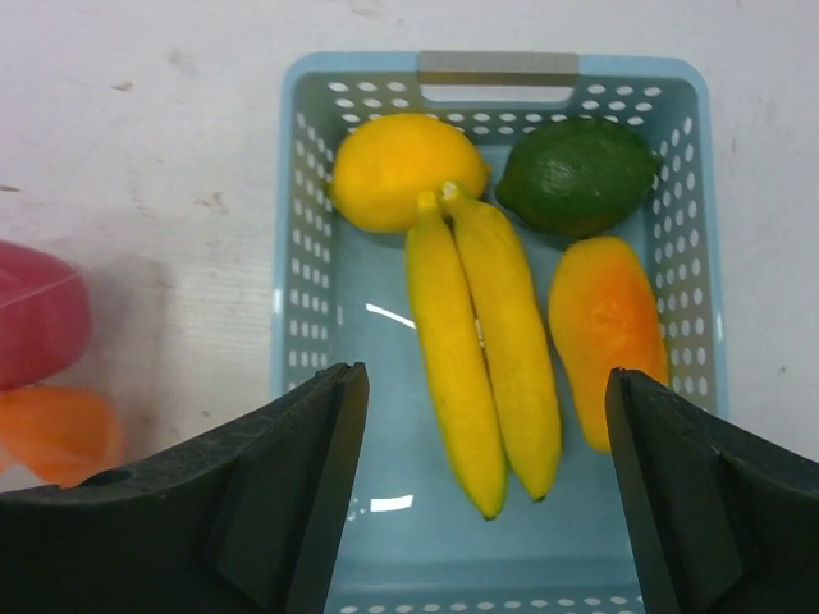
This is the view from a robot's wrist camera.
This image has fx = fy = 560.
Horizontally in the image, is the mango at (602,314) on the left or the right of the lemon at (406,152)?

Right.

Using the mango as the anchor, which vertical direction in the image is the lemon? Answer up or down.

Up.

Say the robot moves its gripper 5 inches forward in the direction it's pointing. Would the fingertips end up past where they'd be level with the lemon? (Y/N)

N.

